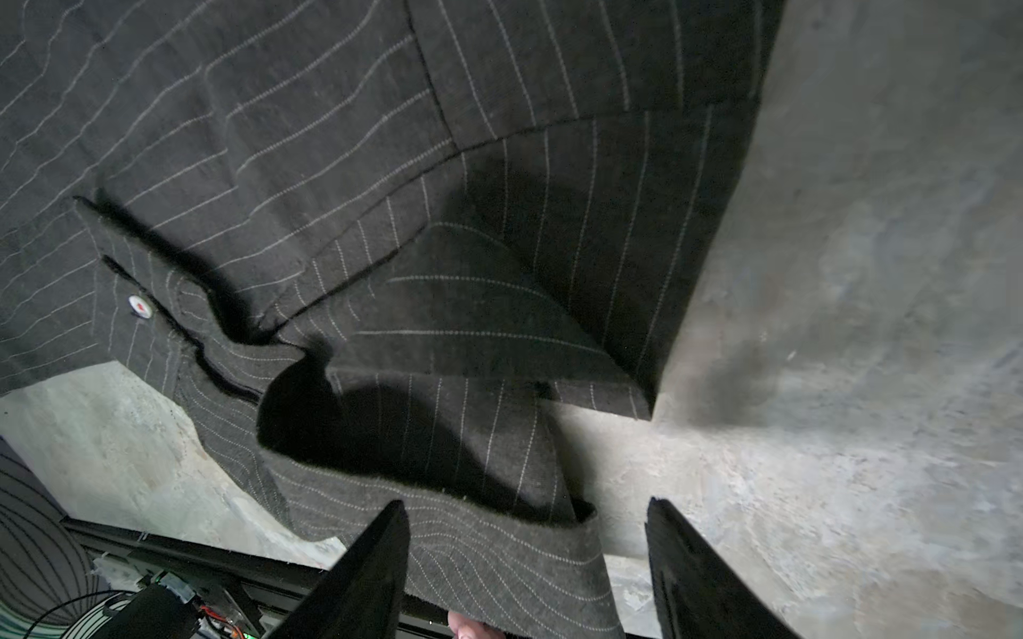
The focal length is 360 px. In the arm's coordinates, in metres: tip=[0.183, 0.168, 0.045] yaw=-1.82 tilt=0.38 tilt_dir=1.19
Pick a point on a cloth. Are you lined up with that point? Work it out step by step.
Cloth: pixel (399, 203)
Where the gripper would land: (540, 470)
Offset right in the picture ≈ -0.049 m
Offset up in the picture ≈ 0.069 m
Picture right, in the arm's axes = (cos(yaw), sin(yaw)) = (cos(-1.82), sin(-1.82)) = (-0.247, -0.969)
Picture up, in the arm's axes = (-sin(yaw), cos(yaw)) = (0.969, -0.247)
Move = offset right · picture right + offset up · picture up = -0.049 · (-0.247, -0.969) + 0.069 · (0.969, -0.247) = (0.079, 0.030) m
New position = tip + move = (0.183, 0.168) + (0.079, 0.030) = (0.262, 0.198) m
Length of the move = √(0.079² + 0.030²) = 0.085 m
Lined up (within 0.02 m)? 0.085 ≥ 0.02, so no
